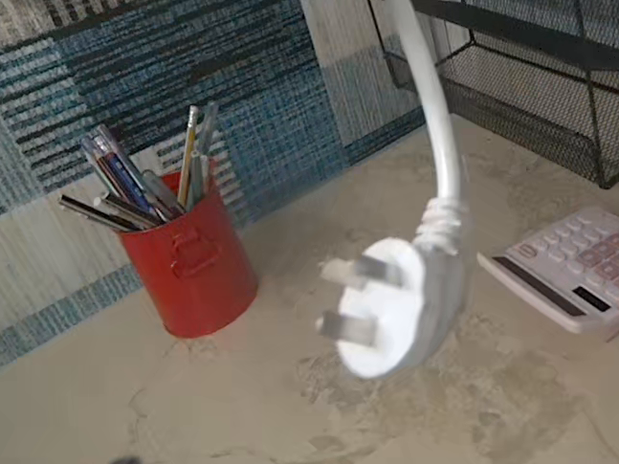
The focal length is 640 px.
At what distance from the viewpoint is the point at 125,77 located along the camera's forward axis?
73.6 cm

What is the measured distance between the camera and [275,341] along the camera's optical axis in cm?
61.4

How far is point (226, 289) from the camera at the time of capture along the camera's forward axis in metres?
0.640

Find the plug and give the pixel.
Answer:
(392,313)

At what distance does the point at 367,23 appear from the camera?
2.696 feet

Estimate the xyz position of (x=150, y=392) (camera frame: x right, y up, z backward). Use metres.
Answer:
(-0.123, -0.122, -0.620)

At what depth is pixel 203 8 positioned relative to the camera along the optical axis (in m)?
0.736

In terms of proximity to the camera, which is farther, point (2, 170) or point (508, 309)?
point (2, 170)

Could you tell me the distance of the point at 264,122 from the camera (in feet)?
2.683

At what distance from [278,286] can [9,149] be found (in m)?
0.295

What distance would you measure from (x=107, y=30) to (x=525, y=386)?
526 mm

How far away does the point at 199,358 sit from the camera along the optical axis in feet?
2.075

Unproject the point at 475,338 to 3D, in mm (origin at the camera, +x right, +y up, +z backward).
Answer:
(139, -80, -527)

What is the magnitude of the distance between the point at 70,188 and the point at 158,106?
0.118m

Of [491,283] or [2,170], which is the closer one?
[491,283]

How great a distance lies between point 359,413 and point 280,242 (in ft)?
0.836

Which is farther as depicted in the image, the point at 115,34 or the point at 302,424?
the point at 115,34

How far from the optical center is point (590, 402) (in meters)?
0.442
